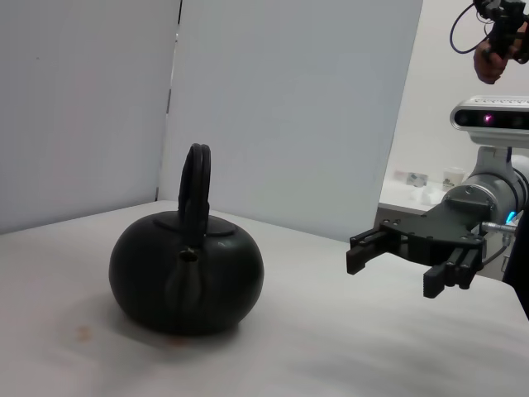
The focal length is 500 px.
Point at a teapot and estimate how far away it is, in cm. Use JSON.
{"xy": [186, 275], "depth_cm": 37.9}
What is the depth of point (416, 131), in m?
2.285
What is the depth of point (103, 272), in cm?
53.2
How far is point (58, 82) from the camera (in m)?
0.632
